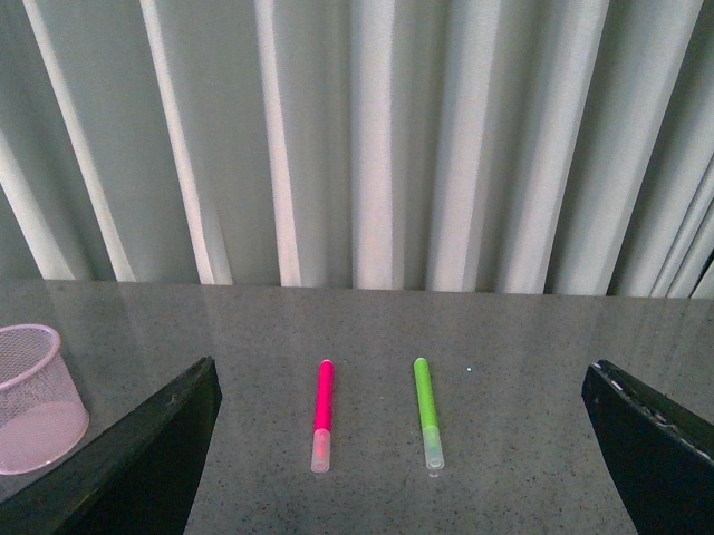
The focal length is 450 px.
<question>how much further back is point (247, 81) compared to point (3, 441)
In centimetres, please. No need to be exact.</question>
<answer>about 20 centimeters</answer>
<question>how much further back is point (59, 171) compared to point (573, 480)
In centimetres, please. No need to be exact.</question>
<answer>about 25 centimeters</answer>
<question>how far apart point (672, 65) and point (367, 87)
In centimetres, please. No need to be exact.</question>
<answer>about 33 centimeters</answer>
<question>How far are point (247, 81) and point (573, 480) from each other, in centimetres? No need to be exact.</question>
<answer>about 55 centimeters</answer>
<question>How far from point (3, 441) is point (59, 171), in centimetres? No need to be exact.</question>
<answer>about 42 centimeters</answer>
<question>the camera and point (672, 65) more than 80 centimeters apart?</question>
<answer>no</answer>
